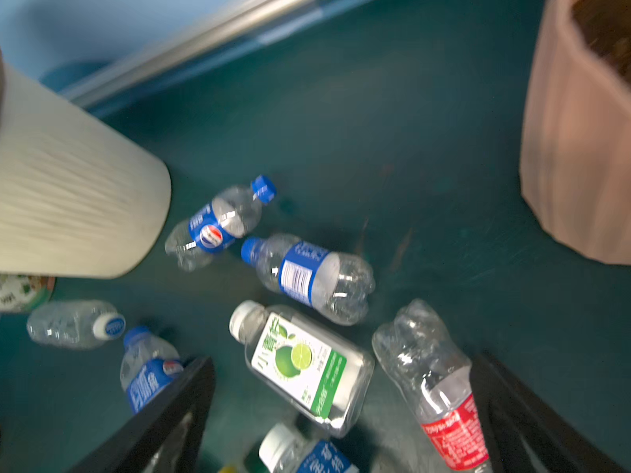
[request] Please report the distance between the lens and the point at (x=535, y=255). Reply in plain English.
[reply] I'd say 23.6 cm.
[request] The point at (x=24, y=365) — depth? Reply in plain English.
[reply] Depth: 53.4 cm.
[request] Kindly provide the distance between the point at (x=141, y=33) and the point at (x=535, y=255). Reply in plain English.
[reply] It's about 66.8 cm.
[request] From this vantage point, how far off is the point at (x=141, y=33)? Reply in plain English.
[reply] It's about 47.6 cm away.
[request] Depth comparison between the point at (x=110, y=251) and the point at (x=452, y=302): which is farther? Reply in plain English.
[reply] Farther: the point at (x=110, y=251)
[request] Quick one: depth of the point at (x=282, y=19)? Reply in plain English.
[reply] 42.6 cm or so.
[request] Is the point at (x=615, y=453) more distant from the camera than 8 cm? Yes or no?
[reply] Yes
